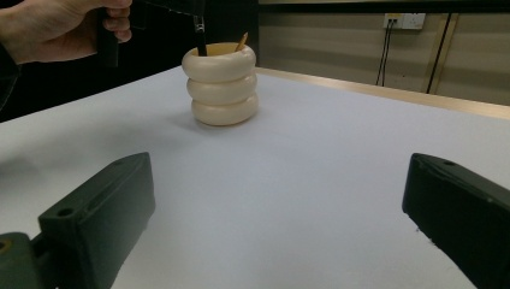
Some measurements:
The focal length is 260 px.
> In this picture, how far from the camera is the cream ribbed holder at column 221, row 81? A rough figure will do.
34 centimeters
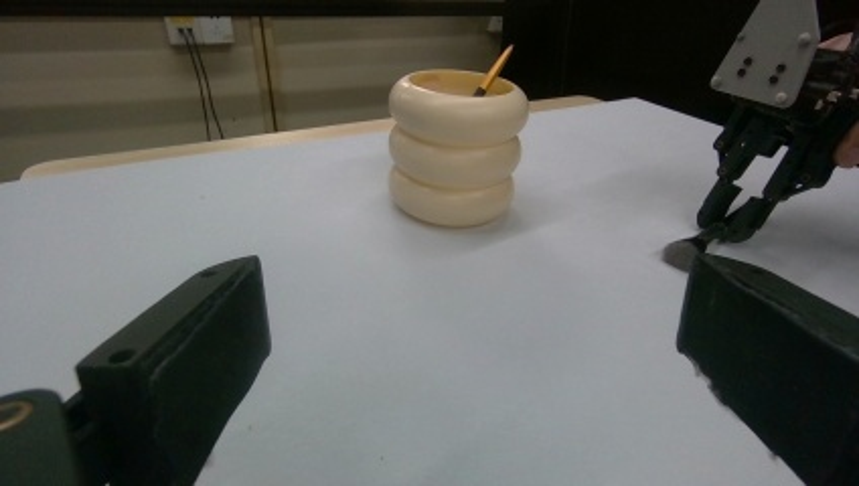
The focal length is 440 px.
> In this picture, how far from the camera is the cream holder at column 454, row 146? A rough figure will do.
30 centimeters
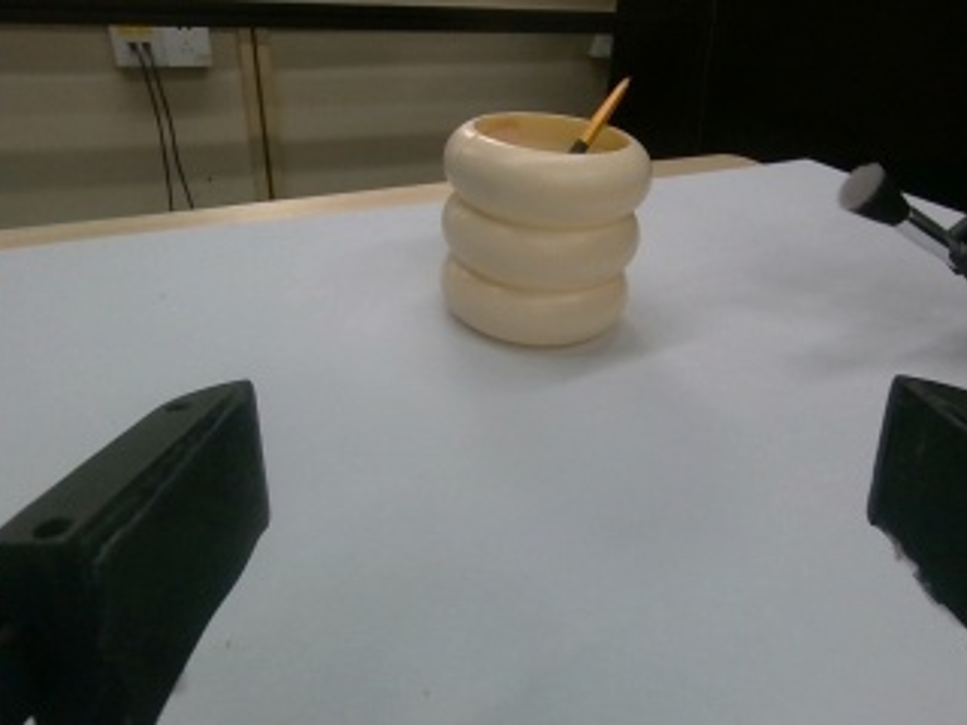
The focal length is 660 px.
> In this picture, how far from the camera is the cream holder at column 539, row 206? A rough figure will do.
29 centimeters
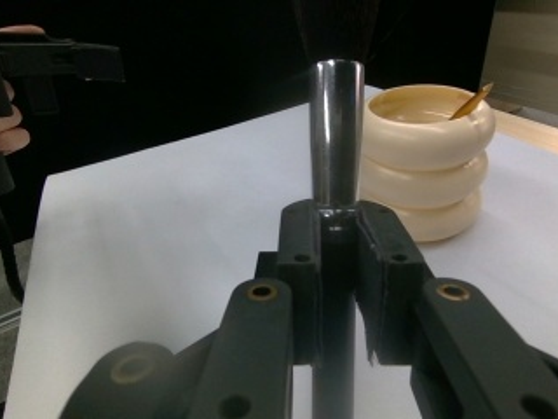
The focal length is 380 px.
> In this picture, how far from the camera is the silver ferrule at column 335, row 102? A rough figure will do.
8 centimeters
